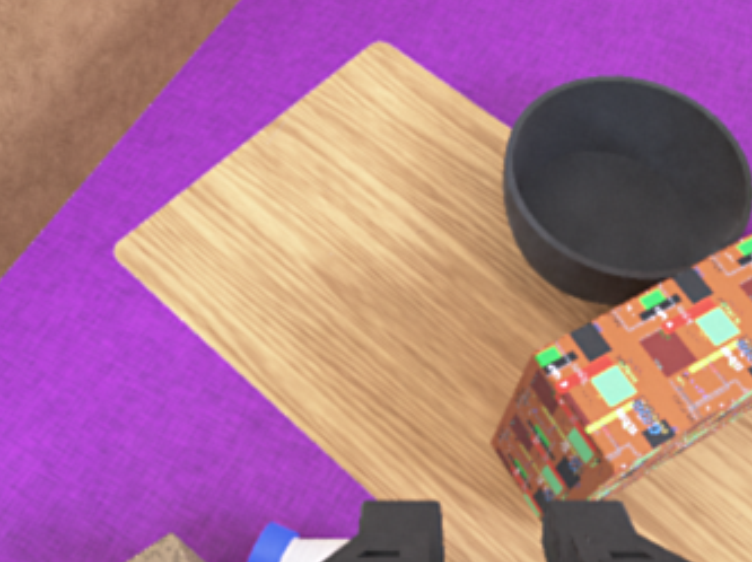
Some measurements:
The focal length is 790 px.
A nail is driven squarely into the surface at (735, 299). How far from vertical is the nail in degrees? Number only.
0

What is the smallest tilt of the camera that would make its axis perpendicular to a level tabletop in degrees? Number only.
29

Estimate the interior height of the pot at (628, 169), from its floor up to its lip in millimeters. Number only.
51

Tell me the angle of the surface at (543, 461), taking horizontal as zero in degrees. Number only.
90

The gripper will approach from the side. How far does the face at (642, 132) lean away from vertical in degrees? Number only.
15

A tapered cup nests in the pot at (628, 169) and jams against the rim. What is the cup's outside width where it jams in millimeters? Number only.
128

